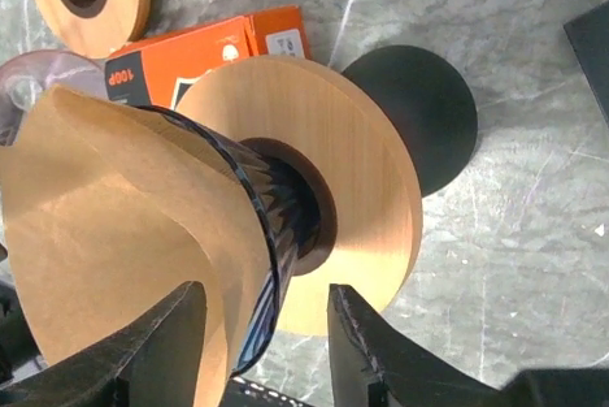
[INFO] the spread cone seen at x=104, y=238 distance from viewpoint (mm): 163
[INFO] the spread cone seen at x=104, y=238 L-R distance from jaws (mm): 48 left
